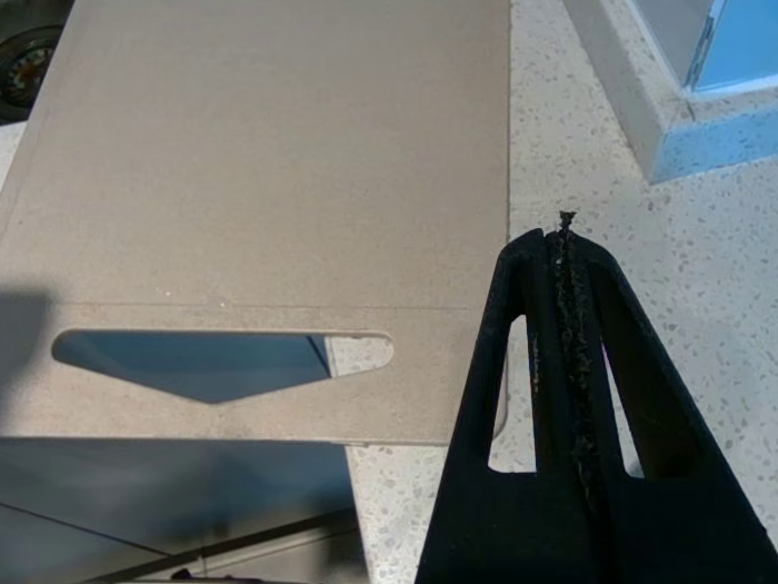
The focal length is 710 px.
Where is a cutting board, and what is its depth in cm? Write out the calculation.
Pixel: (261, 156)
Edges: (16, 152), (507, 163)
Size in pixels = √((507 − 16)² + (163 − 152)²) = 491 px
Physical size ≈ 25.4 cm
Distance from the camera = focal length × physical size ÷ size in pixels = 710 × 25.4 ÷ 491 = 36.7 cm
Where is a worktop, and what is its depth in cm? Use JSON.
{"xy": [774, 377], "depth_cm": 30.5}
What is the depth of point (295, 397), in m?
0.303
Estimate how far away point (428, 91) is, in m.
0.377
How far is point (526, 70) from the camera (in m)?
0.387
